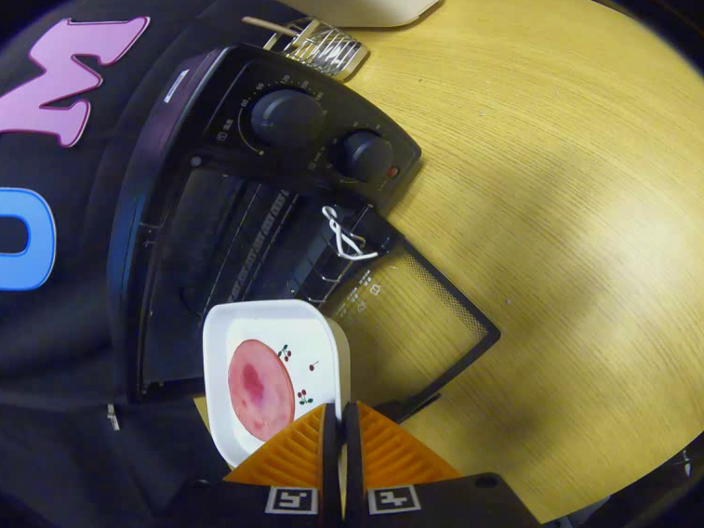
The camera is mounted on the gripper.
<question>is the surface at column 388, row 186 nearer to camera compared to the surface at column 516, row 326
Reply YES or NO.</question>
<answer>NO</answer>
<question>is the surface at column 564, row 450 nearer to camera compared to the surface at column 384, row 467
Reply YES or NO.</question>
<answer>NO</answer>
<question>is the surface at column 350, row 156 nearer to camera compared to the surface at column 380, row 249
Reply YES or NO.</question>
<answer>YES</answer>
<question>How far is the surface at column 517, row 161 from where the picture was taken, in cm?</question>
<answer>about 18.6 centimetres</answer>
